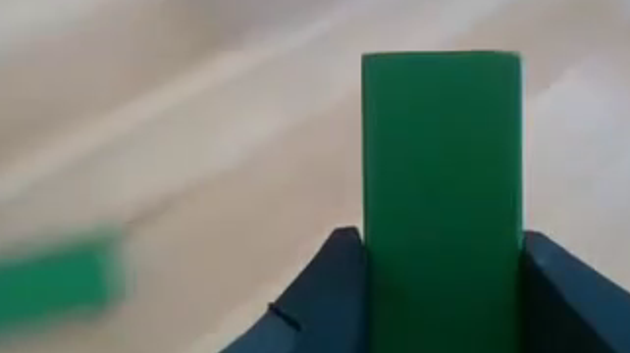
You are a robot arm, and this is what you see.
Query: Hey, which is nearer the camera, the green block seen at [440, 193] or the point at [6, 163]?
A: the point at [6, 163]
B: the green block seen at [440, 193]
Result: B
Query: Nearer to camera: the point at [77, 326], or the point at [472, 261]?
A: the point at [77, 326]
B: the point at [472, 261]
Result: B
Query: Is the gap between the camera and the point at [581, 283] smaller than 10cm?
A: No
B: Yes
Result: B
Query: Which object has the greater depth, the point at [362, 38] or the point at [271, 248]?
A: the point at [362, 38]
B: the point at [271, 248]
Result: A
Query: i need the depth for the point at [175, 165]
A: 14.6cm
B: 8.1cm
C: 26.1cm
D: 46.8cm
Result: C
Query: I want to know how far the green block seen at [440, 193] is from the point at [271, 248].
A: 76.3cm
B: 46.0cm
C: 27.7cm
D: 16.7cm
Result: D
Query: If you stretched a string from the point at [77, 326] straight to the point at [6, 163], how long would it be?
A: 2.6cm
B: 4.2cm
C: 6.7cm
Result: C
